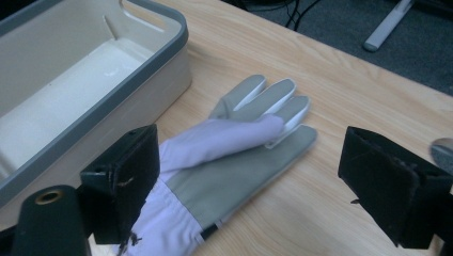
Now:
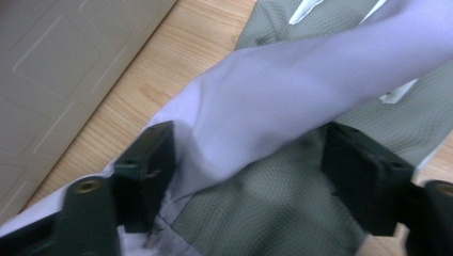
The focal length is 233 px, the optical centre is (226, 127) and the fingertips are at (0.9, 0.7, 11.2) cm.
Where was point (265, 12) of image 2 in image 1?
[224, 103]
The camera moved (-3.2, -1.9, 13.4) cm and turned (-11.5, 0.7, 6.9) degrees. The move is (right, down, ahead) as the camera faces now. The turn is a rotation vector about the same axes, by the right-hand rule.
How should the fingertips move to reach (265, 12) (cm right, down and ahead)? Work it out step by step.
In image 1: (224, 103)
Lens distortion: small
Without the rotation = (224, 103) rotated by (11.5, -0.7, -6.9) degrees = (215, 55)
Shift in x = 215 − 265 = -50 px
Pixels from centre = 215 − 226 = -11 px
Depth = (focal length × move right − pixels from centre × move ahead) / shift = (233 × (-3.2) − (-11) × 13.4) / (-50) = (-745.6 − (-147.4)) / (-50) = -598.2 / (-50) = 12.0 cm
Right of the camera = (x − centre x) × depth / focal length = (265 − 226) × 12.0 / 233 = 2.0 cm
Down from the camera = (y − centre y) × depth / focal length = (12 − 127) × 12.0 / 233 = -5.9 cm
Offset = (right, down, depth) − fingertips = (2.0, -5.9, 12.0) − (0.9, 0.7, 11.2) = (1.1, -6.6, 0.8) cm
Between the fingers? no
